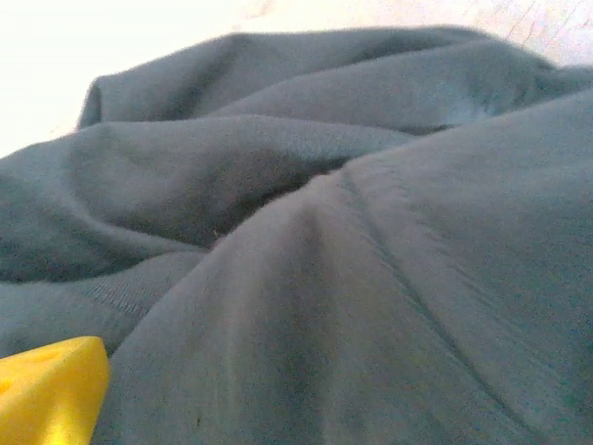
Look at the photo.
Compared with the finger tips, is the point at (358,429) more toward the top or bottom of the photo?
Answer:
Bottom
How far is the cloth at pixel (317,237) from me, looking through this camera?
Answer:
7.6cm
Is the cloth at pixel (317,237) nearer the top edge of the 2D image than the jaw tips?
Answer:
Yes
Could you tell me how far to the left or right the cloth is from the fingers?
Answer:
Right by 0.8cm
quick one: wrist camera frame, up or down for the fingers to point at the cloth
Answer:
Up
